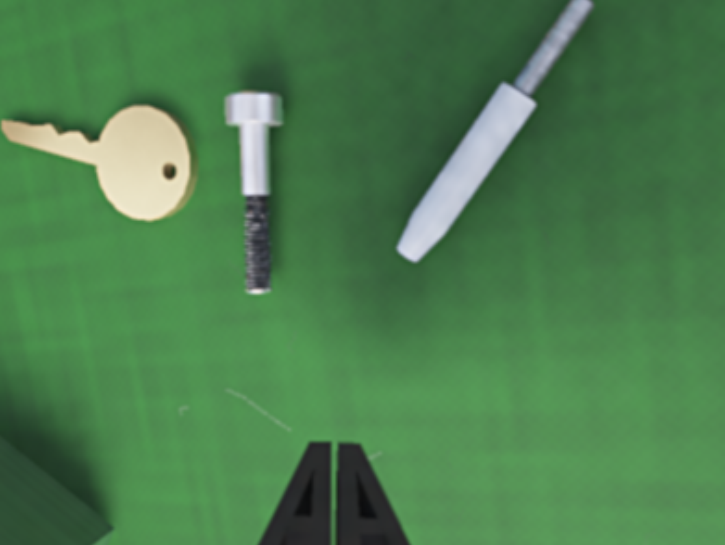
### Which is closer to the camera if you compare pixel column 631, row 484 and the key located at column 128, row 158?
pixel column 631, row 484

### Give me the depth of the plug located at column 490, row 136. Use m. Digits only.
0.114

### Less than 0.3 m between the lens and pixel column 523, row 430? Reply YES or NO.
YES

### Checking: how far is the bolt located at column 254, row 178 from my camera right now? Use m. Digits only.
0.127

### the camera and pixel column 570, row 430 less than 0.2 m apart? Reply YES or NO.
YES

